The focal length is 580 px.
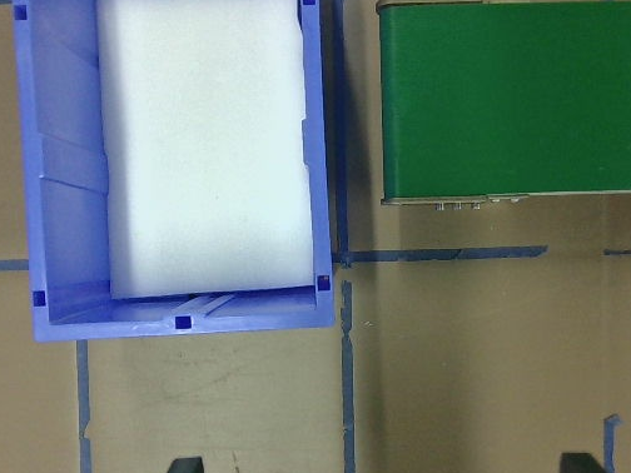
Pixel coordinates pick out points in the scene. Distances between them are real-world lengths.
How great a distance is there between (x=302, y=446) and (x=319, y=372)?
0.07 m

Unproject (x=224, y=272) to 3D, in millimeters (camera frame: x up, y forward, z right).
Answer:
(-30, 493, -77)

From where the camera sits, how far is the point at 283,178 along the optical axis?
1.617ft

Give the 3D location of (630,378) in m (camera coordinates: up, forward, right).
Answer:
(-0.130, 0.517, 0.289)

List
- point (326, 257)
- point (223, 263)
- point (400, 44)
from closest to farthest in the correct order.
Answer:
point (326, 257)
point (400, 44)
point (223, 263)

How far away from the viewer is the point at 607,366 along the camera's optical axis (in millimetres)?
518

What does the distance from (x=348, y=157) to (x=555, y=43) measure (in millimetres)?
191

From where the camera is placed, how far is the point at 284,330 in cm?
52.8

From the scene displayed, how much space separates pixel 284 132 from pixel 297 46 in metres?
0.07

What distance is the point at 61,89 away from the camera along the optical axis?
1.429 ft

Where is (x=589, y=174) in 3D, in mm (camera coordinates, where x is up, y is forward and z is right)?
(48, 448, 213)

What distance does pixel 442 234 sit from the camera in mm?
523

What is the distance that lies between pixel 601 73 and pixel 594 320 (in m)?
0.22

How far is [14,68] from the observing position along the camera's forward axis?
0.54 meters

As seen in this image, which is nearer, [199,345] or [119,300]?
[119,300]

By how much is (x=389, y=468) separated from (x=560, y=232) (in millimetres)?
267

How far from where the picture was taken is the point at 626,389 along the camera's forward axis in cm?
51.7

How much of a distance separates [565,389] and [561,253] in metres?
0.12

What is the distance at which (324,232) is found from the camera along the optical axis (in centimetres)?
38.9

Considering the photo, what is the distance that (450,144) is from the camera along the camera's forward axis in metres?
0.45

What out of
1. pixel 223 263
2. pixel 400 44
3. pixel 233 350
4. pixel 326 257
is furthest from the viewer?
pixel 233 350

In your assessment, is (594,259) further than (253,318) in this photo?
Yes

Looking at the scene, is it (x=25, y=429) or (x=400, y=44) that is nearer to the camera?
(x=400, y=44)
